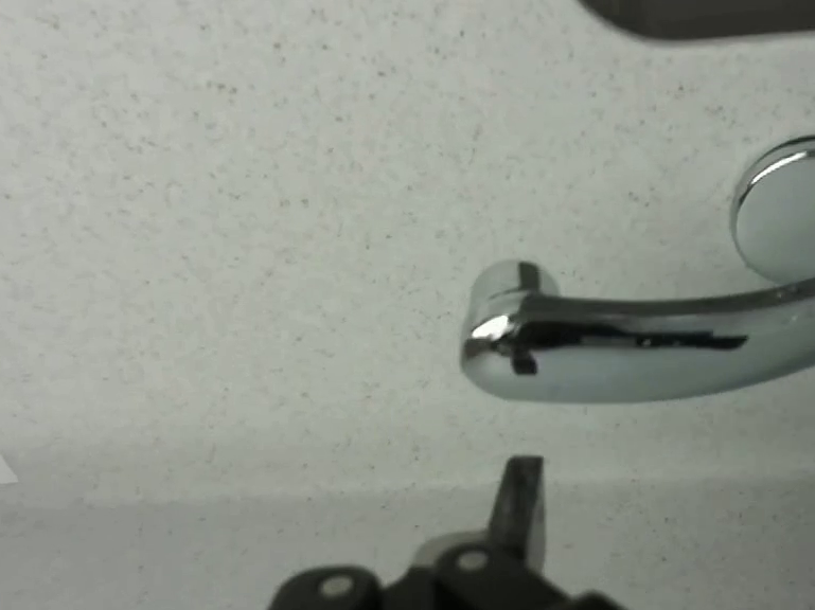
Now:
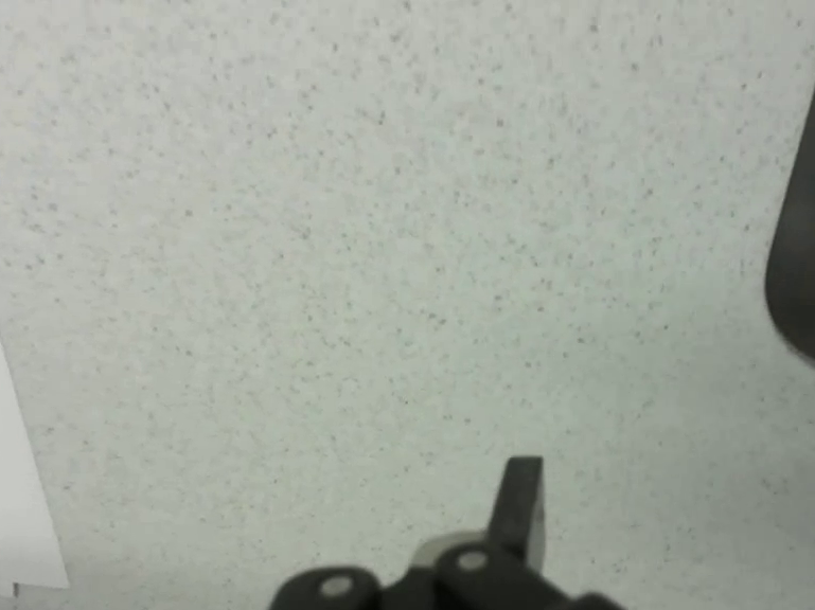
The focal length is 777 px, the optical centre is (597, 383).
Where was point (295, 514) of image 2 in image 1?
[186, 351]
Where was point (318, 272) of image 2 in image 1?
[89, 64]
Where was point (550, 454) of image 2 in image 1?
[403, 220]
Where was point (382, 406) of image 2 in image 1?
[216, 207]
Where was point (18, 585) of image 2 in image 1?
out of view
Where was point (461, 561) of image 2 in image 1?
on the gripper
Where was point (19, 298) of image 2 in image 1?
out of view
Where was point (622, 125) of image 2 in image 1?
out of view
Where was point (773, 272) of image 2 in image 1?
out of view
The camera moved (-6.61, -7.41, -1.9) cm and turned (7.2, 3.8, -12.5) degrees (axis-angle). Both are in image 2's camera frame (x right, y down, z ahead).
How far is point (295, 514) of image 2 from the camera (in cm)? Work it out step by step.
In image 1: (186, 351)
Lens distortion: small
Without the rotation = (186, 351) rotated by (-7.2, -3.8, 12.5) degrees = (127, 352)
Shift in x = 127 - 295 = -168 px
Pixels from centre = 127 - 597 = -470 px
Depth = (focal length * move right - pixels from centre * move ahead) / shift = (777 * (-6.61) - (-470) * (-1.9)) / (-168) = (-5135.97 - 893) / (-168) = -6028.97 / (-168) = 35.9 cm
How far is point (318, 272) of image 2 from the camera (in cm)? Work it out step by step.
In image 1: (89, 64)
Lens distortion: small
Without the rotation = (89, 64) rotated by (-7.2, -3.8, 12.5) degrees = (113, 57)
Shift in y = 57 - 272 = -215 px
Pixels from centre = 57 - 383 = -326 px
Depth = (focal length * move down - pixels from centre * move ahead) / shift = (777 * (-7.41) - (-326) * (-1.9)) / (-215) = (-5757.57 - 619.4) / (-215) = -6376.97 / (-215) = 29.7 cm
